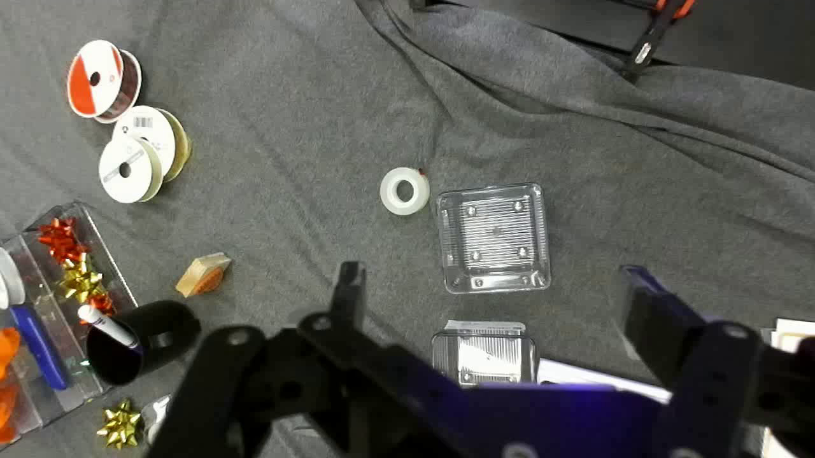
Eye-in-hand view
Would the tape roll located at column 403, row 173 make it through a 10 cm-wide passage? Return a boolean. true
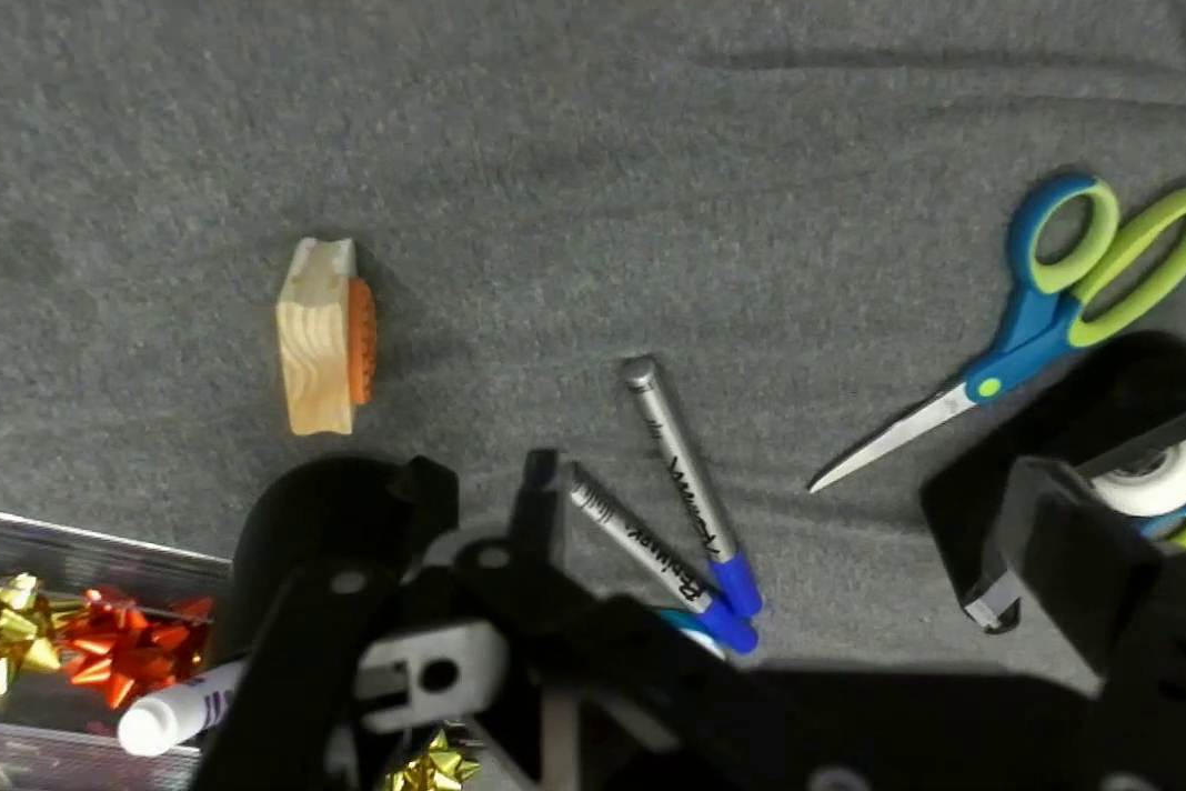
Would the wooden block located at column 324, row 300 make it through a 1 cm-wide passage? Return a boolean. false
